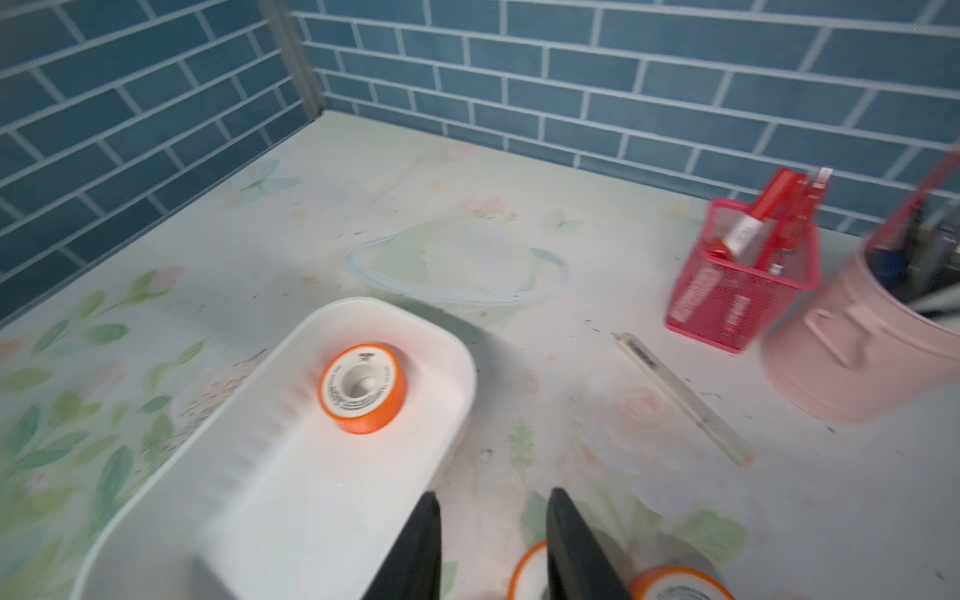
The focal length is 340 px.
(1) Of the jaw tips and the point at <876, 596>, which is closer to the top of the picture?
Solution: the jaw tips
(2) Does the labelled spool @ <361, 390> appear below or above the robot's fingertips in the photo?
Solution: above
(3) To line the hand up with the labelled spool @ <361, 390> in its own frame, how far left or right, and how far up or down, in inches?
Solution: 4.4 inches left; 4.3 inches down
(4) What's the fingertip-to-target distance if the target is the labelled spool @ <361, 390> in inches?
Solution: 9.3 inches
